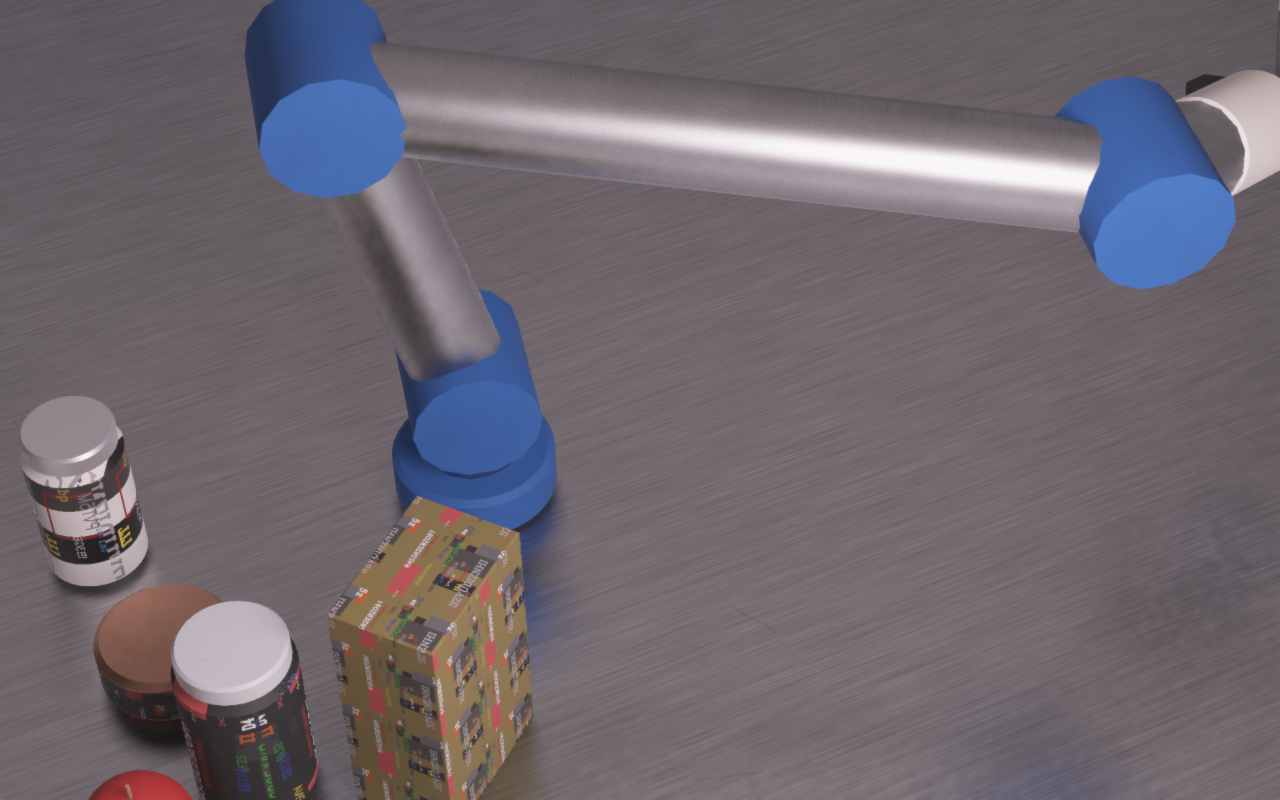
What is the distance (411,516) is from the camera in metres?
1.347

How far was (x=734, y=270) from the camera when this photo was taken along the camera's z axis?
1.735 metres

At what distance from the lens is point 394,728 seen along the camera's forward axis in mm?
1343

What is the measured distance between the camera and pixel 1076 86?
1.880m

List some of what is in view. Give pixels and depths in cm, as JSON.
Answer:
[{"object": "box", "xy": [433, 657], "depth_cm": 127.9}]

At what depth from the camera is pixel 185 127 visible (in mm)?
1863

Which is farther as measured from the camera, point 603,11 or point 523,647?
point 603,11

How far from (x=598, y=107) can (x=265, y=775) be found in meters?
0.420

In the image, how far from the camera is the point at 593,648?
149.0cm

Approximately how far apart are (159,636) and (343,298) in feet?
1.145

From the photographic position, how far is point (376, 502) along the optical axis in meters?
1.580

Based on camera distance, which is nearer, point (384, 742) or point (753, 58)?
point (384, 742)

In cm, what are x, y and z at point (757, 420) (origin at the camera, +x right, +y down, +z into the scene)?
(7.9, 1.4, 162.8)

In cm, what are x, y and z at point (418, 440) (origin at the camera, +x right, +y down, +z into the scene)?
(-13.7, 2.5, 149.3)

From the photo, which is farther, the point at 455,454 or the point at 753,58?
the point at 753,58

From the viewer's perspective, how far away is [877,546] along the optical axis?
1.545 meters

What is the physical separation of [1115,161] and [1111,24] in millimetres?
666

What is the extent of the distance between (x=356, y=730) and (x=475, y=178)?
573mm
